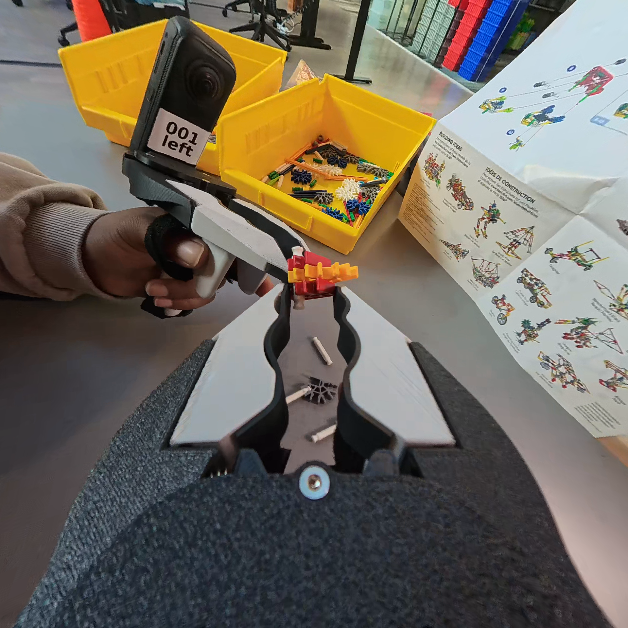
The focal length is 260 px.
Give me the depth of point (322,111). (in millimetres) 497 mm.
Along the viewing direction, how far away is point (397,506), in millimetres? 49 mm.
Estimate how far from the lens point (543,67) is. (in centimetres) 27.8 cm.
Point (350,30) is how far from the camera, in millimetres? 3994 mm.
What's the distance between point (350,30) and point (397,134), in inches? 209.9 in.
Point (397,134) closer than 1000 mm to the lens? Yes.
